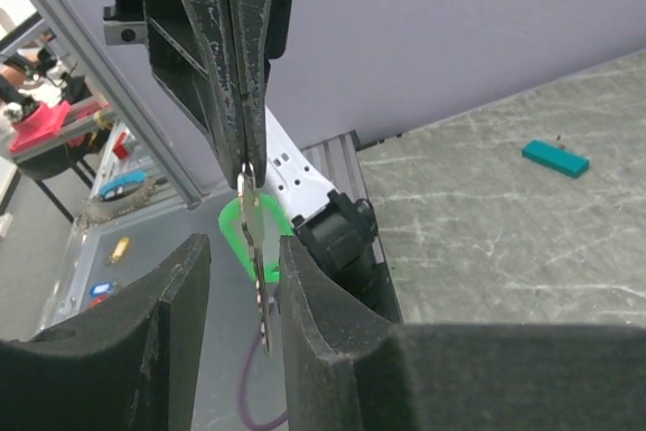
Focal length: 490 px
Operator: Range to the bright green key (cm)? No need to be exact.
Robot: Roughly 15 centimetres.
